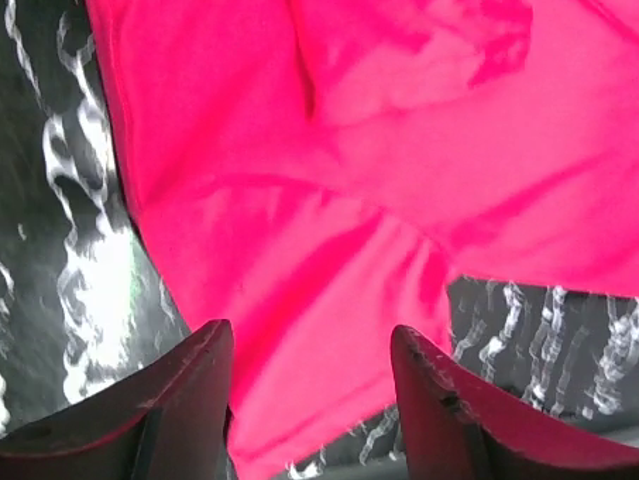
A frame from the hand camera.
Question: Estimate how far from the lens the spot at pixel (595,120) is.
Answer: 39.8 centimetres.

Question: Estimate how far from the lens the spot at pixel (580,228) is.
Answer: 41.9 centimetres.

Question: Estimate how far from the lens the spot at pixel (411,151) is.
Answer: 31.7 centimetres.

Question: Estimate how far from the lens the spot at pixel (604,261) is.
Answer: 44.7 centimetres.

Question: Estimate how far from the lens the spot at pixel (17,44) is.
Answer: 21.3 centimetres.

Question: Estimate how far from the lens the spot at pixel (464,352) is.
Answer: 38.5 centimetres.

